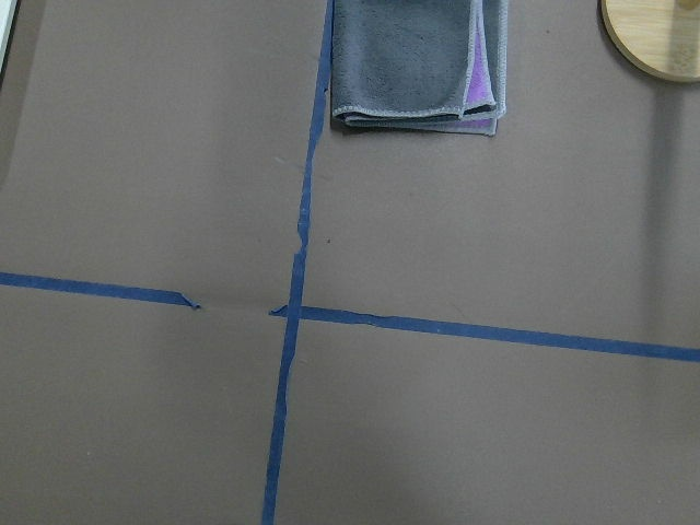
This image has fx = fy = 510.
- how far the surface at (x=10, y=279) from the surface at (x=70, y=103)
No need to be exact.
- Roughly 15 centimetres in a straight line.
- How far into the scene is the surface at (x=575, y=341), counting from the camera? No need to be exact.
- Roughly 39 centimetres.
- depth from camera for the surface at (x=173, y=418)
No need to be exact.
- Looks like 39 centimetres.
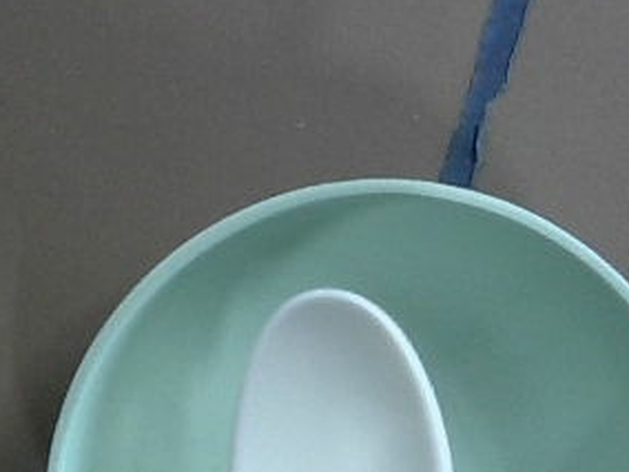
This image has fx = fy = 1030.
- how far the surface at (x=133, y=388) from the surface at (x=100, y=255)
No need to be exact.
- Roughly 4 centimetres in a straight line.
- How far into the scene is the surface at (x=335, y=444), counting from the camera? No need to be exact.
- Roughly 17 centimetres.
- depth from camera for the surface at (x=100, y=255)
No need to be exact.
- Looks like 26 centimetres.
